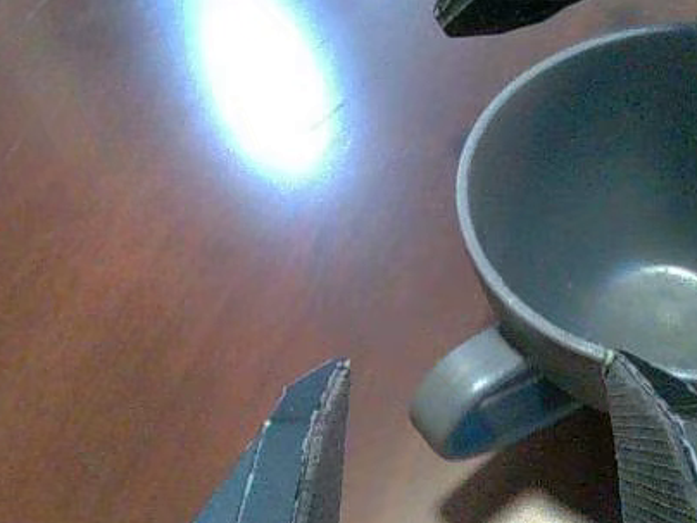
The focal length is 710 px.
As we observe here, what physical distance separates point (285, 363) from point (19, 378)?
9.4cm

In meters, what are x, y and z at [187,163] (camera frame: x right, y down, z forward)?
(-0.065, -0.040, 0.293)

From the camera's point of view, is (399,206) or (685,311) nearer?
(685,311)

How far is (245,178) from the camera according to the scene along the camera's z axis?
0.278 m

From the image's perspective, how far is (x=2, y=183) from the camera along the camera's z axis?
31.5cm

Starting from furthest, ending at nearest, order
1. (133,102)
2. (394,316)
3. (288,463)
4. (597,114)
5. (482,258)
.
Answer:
1. (133,102)
2. (394,316)
3. (597,114)
4. (482,258)
5. (288,463)

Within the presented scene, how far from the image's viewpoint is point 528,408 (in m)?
0.149

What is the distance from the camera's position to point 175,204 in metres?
0.279

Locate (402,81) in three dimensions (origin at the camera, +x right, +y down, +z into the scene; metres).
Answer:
(0.023, -0.075, 0.293)

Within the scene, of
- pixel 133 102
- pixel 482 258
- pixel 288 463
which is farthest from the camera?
pixel 133 102

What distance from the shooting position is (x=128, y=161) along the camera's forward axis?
0.303 meters

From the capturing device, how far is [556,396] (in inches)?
5.96

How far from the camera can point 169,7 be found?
376mm

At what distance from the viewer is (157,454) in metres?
0.213

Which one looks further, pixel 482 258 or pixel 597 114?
pixel 597 114

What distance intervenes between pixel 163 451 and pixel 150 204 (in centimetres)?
10.7

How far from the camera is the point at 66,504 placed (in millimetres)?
210

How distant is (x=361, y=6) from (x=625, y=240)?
7.62 inches

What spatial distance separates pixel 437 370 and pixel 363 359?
0.221 feet

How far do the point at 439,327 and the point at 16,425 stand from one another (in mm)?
139

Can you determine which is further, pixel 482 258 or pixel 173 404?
pixel 173 404

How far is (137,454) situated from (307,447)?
0.148 meters

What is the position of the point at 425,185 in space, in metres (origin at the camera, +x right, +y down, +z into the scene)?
(0.028, -0.028, 0.253)
